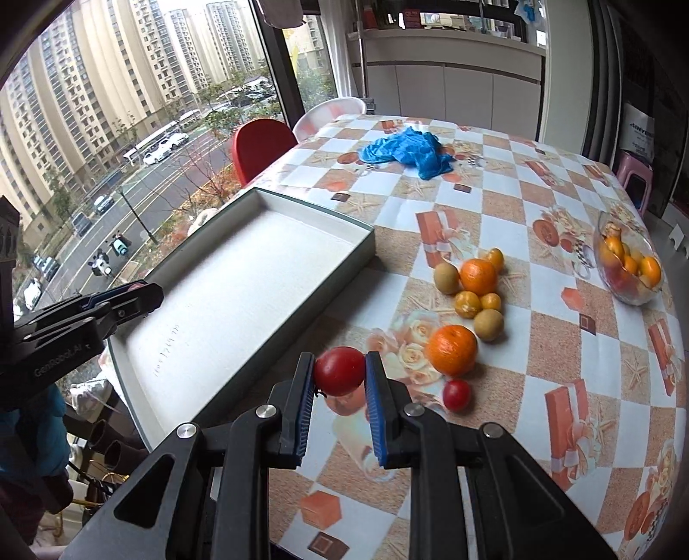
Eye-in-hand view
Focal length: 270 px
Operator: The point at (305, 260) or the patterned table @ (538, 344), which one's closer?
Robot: The patterned table @ (538, 344).
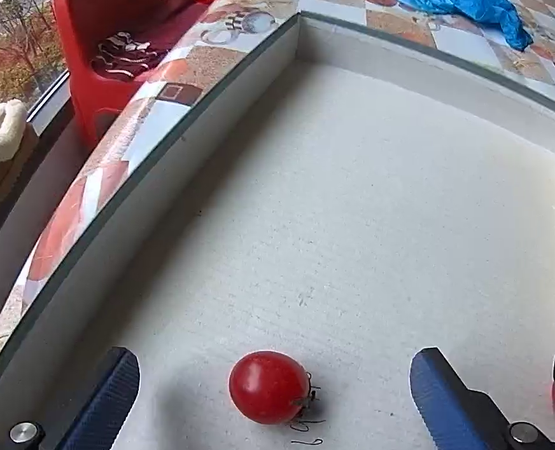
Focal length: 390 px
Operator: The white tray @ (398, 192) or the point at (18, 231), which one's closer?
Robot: The white tray @ (398, 192).
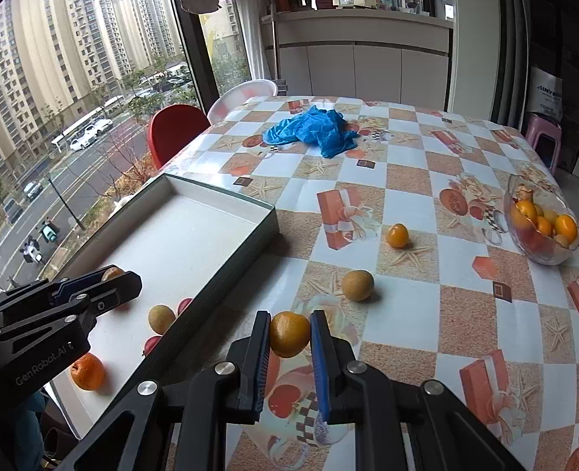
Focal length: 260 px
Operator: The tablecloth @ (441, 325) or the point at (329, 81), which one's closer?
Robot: The tablecloth @ (441, 325).
